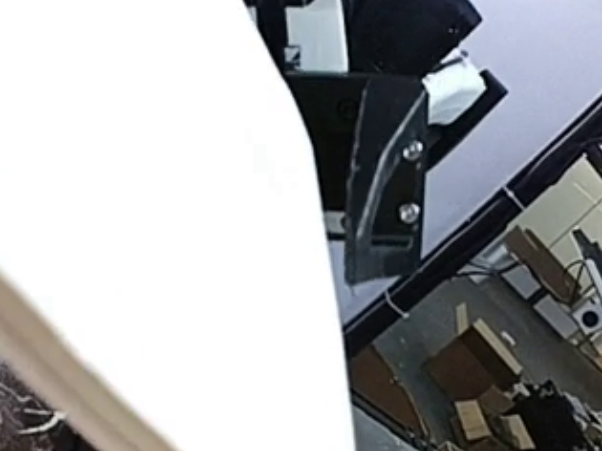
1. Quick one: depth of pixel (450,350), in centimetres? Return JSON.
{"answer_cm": 369.8}
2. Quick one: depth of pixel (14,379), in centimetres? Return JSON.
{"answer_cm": 47.7}
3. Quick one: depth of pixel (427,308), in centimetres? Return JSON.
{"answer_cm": 399.7}
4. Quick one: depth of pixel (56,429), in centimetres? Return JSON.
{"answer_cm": 47.6}
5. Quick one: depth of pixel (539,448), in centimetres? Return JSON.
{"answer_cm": 331.1}
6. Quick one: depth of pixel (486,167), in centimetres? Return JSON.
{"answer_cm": 77.1}
